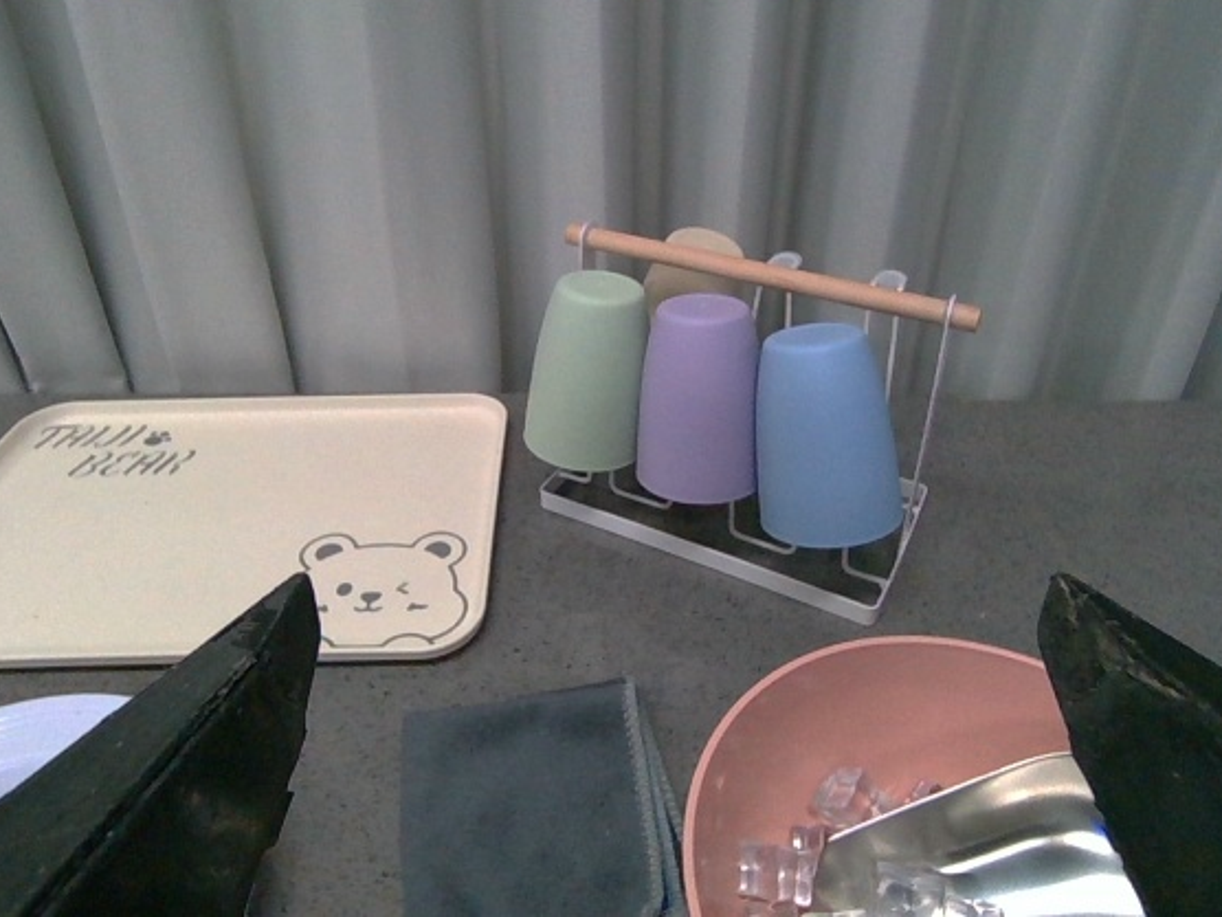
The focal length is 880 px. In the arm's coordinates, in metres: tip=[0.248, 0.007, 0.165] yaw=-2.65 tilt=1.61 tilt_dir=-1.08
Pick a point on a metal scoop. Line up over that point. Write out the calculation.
Metal scoop: at (919, 812)
Going straight down, the gripper lands: below the image
Gap right in the image ≈ 0.109 m
Gap up in the image ≈ 0.137 m
Image right, in the arm's axes = (cos(yaw), sin(yaw)) = (cos(-2.65), sin(-2.65)) = (-0.882, -0.472)
Image up, in the arm's axes = (-sin(yaw), cos(yaw)) = (0.472, -0.882)
Move = gap right × image right + gap up × image up = 0.109 × (-0.882, -0.472) + 0.137 × (0.472, -0.882) = (-0.031, -0.172) m
Goal = tip + move = (0.248, 0.007) + (-0.031, -0.172) = (0.217, -0.165) m
Distance to move = √((-0.031)² + (-0.172)²) = 0.175 m
Lined up already (within 0.02 m)? 0.175 ≥ 0.02, so no
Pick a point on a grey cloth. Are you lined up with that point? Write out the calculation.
Grey cloth: at (532, 805)
Going straight down, the gripper lands: below the image
Gap right in the image ≈ -0.043 m
Gap up in the image ≈ 0.185 m
Image right, in the arm's axes = (cos(yaw), sin(yaw)) = (cos(-2.65), sin(-2.65)) = (-0.882, -0.472)
Image up, in the arm's axes = (-sin(yaw), cos(yaw)) = (0.472, -0.882)
Move = gap right × image right + gap up × image up = -0.043 × (-0.882, -0.472) + 0.185 × (0.472, -0.882) = (0.125, -0.143) m
Goal = tip + move = (0.248, 0.007) + (0.125, -0.143) = (0.373, -0.136) m
Distance to move = √(0.125² + (-0.143)²) = 0.190 m
Lined up (within 0.02 m)? 0.190 ≥ 0.02, so no
